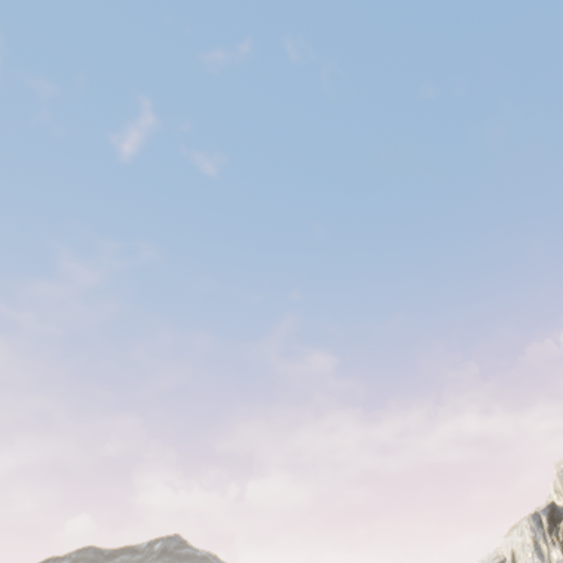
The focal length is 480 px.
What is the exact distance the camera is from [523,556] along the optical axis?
2970 cm

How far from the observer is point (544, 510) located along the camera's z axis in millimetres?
30236

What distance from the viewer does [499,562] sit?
34.4 meters

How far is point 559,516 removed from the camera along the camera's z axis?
2941 cm
